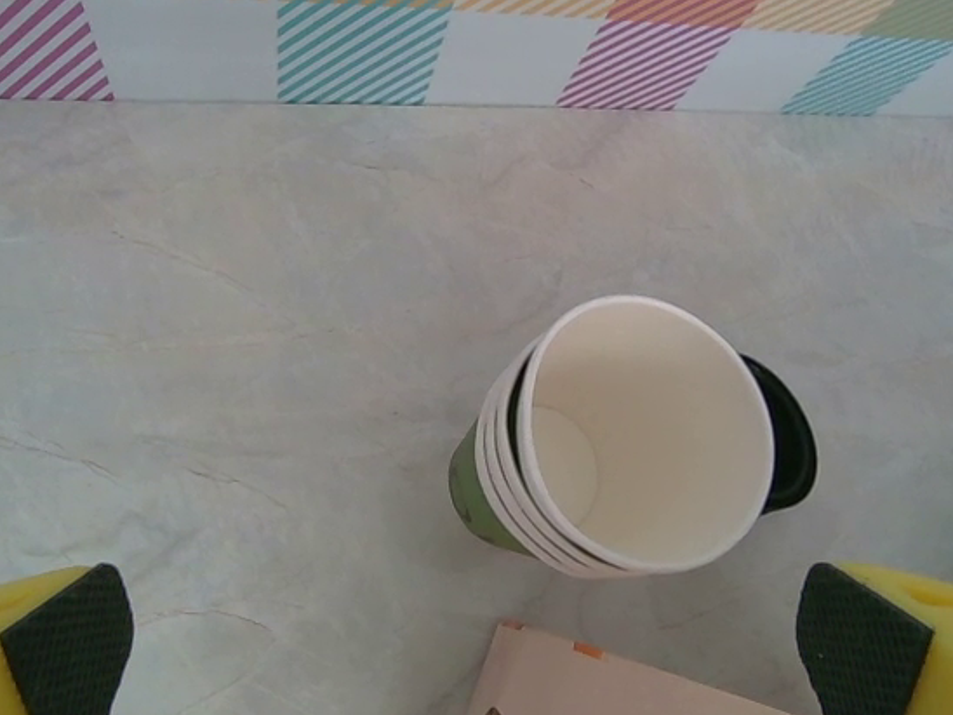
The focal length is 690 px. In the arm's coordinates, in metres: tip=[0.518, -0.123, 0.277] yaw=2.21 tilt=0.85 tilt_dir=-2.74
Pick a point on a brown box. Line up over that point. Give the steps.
Brown box: pixel (553, 696)
Going straight down, the gripper lands at: (323, 606)
Error right in the image ~ 0.076 m
Error up in the image ~ -0.032 m
Image right, in the arm's axes = (cos(yaw), sin(yaw)) = (cos(2.21), sin(2.21)) = (-0.597, 0.803)
Image up, in the arm's axes = (-sin(yaw), cos(yaw)) = (-0.803, -0.597)
Move = error right * image right + error up * image up = 0.076 * (-0.597, 0.803) + (-0.032) * (-0.803, -0.597) = (-0.020, 0.080) m
Goal = tip + move = (0.518, -0.123) + (-0.020, 0.080) = (0.498, -0.043) m
Distance to move = sqrt((-0.020)**2 + 0.080**2) = 0.082 m
Lined up already (within 0.02 m)? 0.082 >= 0.02, so no
